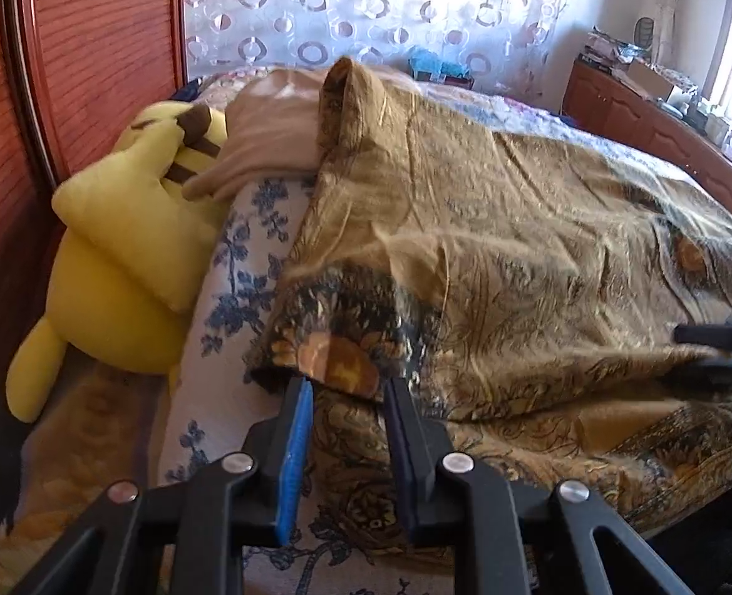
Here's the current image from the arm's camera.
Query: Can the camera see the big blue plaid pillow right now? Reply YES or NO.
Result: NO
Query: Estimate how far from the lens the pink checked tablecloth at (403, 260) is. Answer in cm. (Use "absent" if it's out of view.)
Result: absent
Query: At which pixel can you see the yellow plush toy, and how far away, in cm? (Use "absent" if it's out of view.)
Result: (123, 257), 28.8 cm
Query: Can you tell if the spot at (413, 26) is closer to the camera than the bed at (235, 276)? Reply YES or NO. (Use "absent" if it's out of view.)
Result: NO
